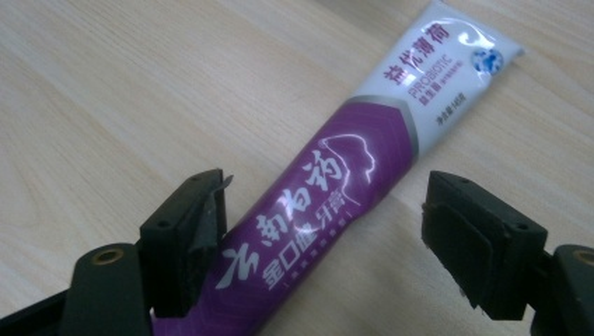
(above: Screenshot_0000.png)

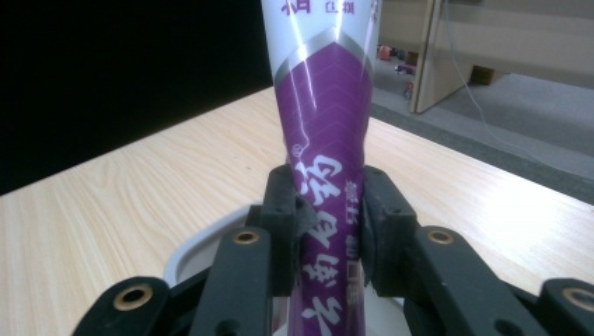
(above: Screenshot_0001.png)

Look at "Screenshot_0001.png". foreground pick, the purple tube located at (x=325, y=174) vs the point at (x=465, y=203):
The purple tube located at (x=325, y=174)
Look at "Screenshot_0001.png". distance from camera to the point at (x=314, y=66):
7.8 centimeters
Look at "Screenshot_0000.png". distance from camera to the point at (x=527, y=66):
13.4 centimeters
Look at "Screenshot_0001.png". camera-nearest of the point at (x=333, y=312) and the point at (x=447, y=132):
The point at (x=333, y=312)
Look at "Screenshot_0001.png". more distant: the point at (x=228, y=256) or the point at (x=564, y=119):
The point at (x=564, y=119)
